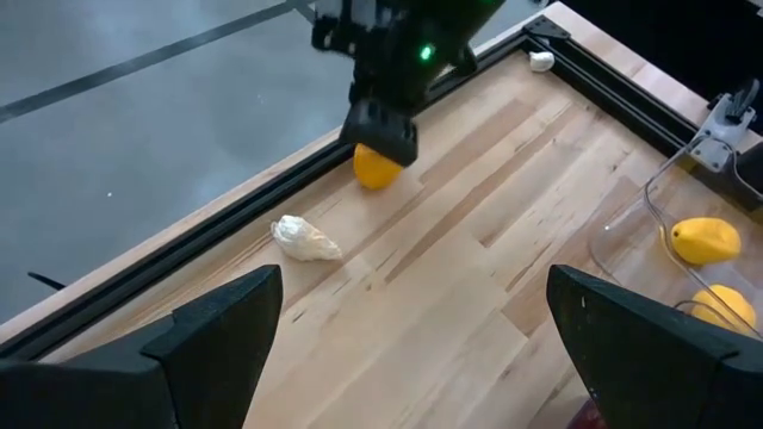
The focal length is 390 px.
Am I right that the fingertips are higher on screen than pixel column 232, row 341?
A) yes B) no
A)
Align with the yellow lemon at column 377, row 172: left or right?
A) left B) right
A)
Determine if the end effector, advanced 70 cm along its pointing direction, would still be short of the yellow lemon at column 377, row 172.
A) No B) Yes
A)
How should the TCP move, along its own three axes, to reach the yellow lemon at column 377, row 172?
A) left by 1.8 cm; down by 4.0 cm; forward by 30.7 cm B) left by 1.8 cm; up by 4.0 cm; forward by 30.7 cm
A)
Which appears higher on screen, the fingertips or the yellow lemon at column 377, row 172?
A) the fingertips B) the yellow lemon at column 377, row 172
B)
